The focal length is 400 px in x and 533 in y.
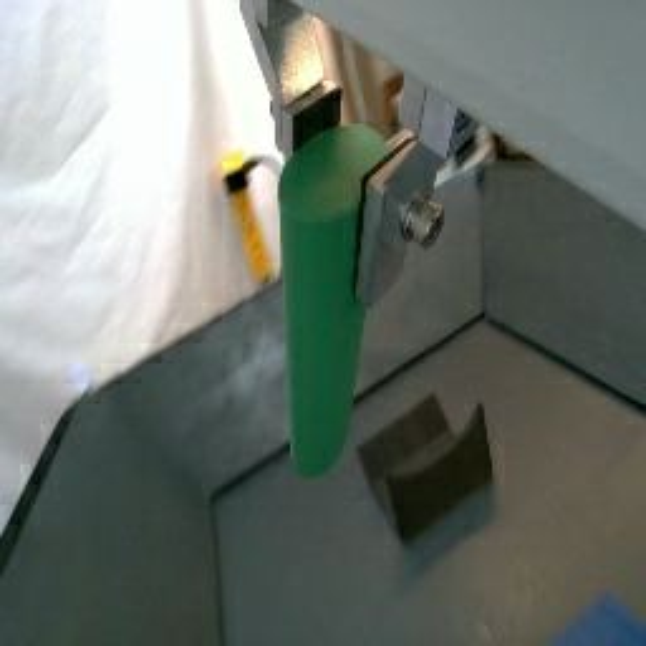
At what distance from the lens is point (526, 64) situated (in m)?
0.066

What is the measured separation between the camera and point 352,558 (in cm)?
43.6

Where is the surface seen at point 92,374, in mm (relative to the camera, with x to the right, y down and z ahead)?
(-395, 65, 693)

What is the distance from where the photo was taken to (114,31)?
0.619 m

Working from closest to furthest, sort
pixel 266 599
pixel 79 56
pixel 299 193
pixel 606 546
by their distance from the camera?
pixel 299 193 → pixel 606 546 → pixel 266 599 → pixel 79 56

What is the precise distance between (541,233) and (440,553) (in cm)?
41.3

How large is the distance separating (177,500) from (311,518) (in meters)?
0.189

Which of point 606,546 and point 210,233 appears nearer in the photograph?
point 606,546

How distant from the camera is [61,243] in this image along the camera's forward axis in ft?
2.131

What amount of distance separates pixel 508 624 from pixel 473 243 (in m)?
0.508

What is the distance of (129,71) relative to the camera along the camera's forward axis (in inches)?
25.05

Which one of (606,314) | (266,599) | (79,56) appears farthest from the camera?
(79,56)

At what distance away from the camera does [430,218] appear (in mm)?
109

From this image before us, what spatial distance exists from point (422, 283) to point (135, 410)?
508 mm

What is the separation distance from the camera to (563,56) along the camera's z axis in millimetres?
62

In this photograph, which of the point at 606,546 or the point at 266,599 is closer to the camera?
the point at 606,546

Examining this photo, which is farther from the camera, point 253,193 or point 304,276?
point 253,193

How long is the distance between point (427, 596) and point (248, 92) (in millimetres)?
646

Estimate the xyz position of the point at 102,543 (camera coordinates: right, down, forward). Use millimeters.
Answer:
(-230, 177, 422)

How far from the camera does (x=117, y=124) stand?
64.3 centimetres

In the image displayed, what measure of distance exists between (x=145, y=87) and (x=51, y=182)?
190 mm

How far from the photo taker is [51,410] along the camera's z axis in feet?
2.267

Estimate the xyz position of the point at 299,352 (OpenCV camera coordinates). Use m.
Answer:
(-0.007, 0.008, 0.162)
